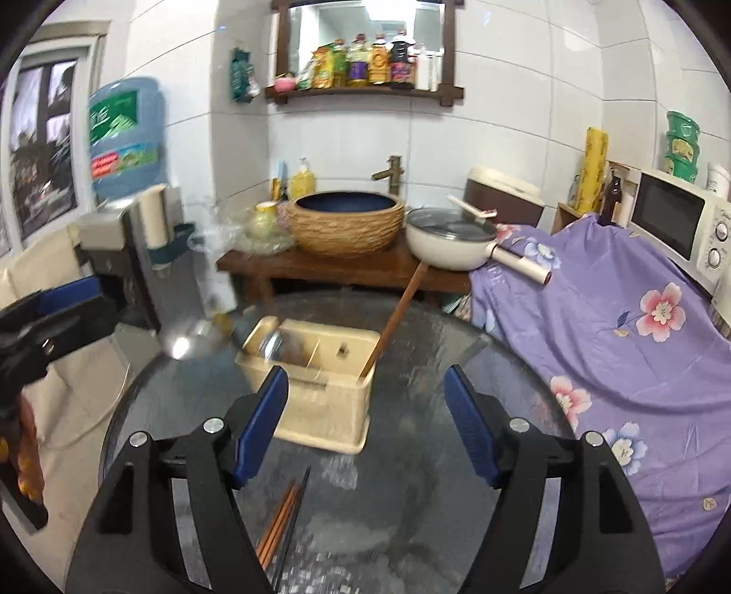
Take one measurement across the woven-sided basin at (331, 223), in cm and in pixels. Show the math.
Actual span ≈ 34.7 cm
Edges: (288, 223), (401, 223)
Span in pixels = 401 - 288 = 113 px
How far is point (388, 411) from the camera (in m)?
0.402
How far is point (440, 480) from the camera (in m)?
0.300
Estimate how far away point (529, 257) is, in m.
0.678
